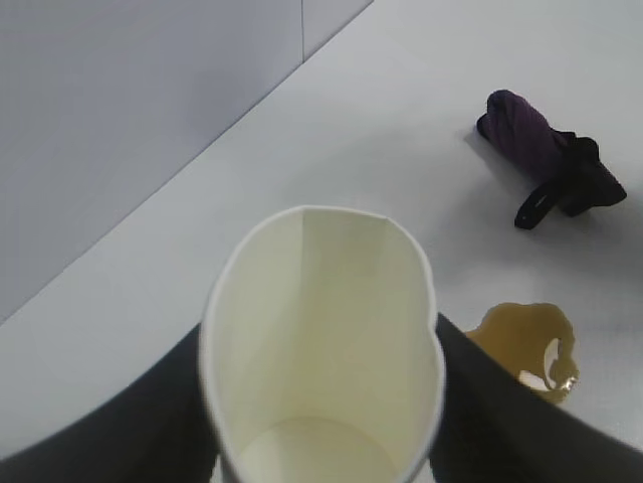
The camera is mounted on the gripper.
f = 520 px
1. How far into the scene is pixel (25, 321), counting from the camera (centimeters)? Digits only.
30.1
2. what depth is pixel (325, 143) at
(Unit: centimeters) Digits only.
38.9
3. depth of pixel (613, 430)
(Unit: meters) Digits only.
0.248
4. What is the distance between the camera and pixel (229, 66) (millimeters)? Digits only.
372
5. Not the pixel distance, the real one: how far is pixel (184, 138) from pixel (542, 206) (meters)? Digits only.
0.239
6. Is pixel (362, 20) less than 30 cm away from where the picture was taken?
Nope
